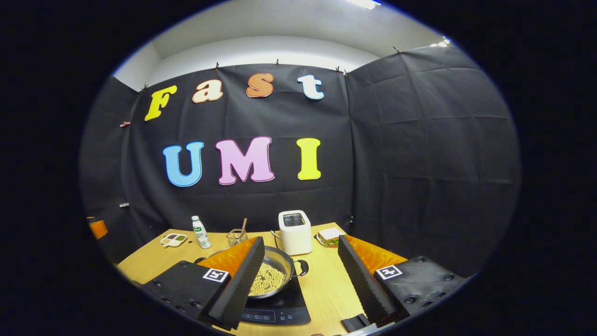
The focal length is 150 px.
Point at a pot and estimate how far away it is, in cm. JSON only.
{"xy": [273, 275], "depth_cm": 35.8}
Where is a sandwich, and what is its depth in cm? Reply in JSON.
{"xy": [330, 235], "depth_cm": 60.8}
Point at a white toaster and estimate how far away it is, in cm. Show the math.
Position in the image: (295, 232)
Edge pixels: (280, 234), (311, 230)
Size in pixels = √((311 - 280)² + (234 - 230)²) = 31 px
Actual size ≈ 11.7 cm
Distance = focal length · actual size / size in pixels = 150 · 11.7 / 31 = 56.6 cm
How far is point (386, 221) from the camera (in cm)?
84.8
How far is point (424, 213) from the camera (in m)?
0.610
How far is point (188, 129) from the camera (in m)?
0.790
